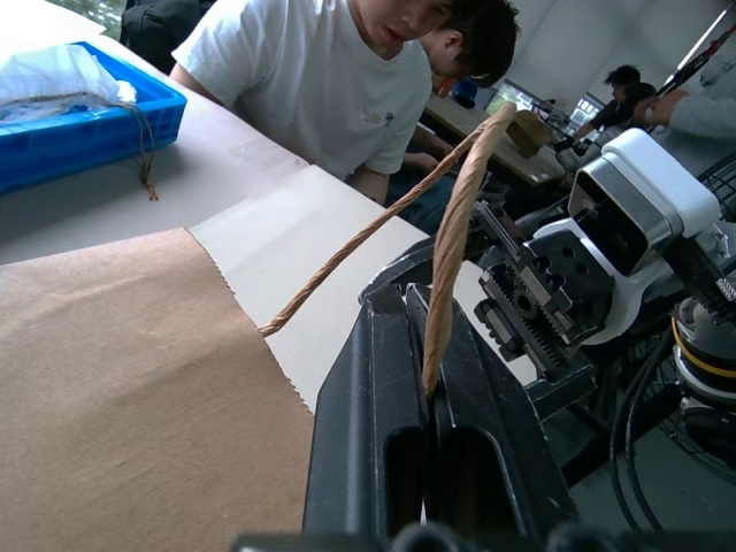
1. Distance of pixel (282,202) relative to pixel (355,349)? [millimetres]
about 505 mm
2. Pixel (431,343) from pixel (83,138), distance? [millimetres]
about 440 mm
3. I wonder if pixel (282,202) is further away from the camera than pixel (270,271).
yes
